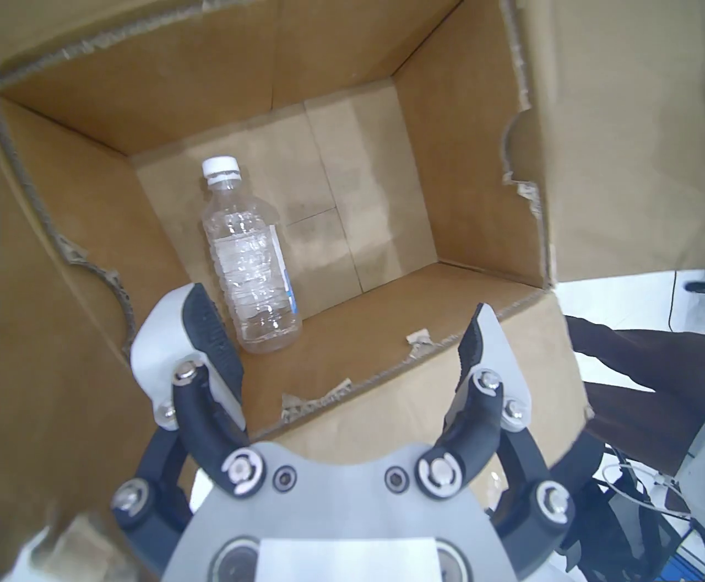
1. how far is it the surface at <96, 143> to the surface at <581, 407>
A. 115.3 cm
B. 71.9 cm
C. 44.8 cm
C
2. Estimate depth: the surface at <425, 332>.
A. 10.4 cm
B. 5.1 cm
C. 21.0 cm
C
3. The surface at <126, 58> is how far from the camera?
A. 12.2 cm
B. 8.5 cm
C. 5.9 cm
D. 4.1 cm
A
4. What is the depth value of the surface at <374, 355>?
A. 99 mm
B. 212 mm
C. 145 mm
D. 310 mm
B
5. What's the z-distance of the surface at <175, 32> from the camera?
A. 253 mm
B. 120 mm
B
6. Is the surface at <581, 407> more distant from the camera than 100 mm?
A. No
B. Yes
B
